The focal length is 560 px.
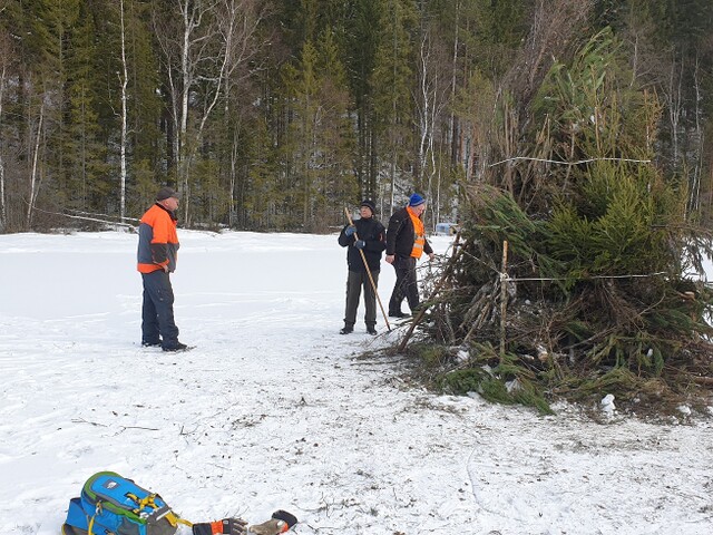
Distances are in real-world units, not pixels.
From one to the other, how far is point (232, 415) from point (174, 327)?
2.48 meters

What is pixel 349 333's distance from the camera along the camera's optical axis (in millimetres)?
7723

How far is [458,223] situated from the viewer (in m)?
6.16

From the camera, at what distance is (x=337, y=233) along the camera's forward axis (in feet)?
94.3

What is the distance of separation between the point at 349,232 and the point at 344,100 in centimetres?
2401

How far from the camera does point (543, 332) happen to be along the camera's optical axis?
5129 mm

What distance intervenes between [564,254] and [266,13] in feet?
98.7

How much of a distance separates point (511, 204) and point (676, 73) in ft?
122

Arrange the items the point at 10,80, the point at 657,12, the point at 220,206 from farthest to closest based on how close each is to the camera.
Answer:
the point at 657,12 → the point at 220,206 → the point at 10,80

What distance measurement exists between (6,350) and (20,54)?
76.2 ft

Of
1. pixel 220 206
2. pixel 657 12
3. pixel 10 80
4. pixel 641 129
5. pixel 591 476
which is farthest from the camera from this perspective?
pixel 657 12

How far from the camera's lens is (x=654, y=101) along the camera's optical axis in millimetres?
5488

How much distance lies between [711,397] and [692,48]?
39.2 metres

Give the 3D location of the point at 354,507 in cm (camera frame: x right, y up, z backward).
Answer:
(-1, -132, -310)

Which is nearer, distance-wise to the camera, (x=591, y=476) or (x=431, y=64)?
(x=591, y=476)

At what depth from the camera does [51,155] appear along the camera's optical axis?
25.1 m

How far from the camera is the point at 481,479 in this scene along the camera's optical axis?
11.2ft

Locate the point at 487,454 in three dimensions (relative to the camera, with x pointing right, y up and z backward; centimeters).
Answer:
(88, -126, -378)

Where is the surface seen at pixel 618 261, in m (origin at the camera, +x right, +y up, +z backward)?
(2.36, 0.06, -5.05)

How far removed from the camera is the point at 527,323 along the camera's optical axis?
5254 millimetres

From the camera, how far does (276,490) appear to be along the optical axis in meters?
3.27

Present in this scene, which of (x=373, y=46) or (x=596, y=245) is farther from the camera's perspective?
(x=373, y=46)

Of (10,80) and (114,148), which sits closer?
(10,80)
